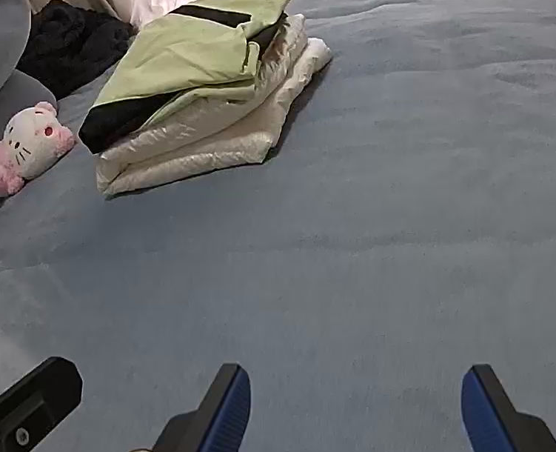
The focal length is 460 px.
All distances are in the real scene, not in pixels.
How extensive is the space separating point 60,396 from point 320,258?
28.3cm

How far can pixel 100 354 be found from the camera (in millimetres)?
398

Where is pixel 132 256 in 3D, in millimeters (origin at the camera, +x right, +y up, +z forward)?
(-169, -33, 503)

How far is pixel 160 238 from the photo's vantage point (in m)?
0.508

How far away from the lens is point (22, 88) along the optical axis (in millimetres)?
998

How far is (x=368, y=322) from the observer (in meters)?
0.318

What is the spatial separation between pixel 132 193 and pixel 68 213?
13.1 centimetres

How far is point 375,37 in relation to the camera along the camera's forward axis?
28.51 inches

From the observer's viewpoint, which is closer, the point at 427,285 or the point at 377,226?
the point at 427,285

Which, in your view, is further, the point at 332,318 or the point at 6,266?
the point at 6,266

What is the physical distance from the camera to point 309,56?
639 mm

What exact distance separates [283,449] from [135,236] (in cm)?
35.0

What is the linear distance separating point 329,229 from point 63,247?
0.397 meters

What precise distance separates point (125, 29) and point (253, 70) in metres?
1.127

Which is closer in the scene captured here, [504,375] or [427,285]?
[504,375]

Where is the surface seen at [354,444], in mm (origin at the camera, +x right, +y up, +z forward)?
(43, -133, 249)

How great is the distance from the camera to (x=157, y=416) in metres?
0.319

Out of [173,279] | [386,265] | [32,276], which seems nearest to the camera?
[386,265]

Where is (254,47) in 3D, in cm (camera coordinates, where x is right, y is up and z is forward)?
(-3.4, 21.6, 52.0)

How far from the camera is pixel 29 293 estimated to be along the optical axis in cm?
53.2

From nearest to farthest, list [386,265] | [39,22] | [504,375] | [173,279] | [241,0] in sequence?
[504,375], [386,265], [173,279], [241,0], [39,22]

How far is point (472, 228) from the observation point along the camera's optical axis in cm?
35.0

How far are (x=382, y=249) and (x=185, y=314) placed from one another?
0.183 meters
